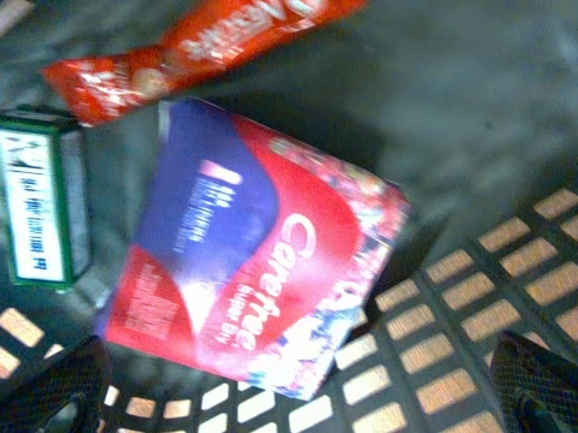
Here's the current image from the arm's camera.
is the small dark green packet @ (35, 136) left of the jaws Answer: Yep
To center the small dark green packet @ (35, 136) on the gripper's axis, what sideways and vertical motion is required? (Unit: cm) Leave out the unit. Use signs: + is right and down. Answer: -13.0, -2.5
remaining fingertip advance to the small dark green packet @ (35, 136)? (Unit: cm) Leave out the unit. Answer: 11.6
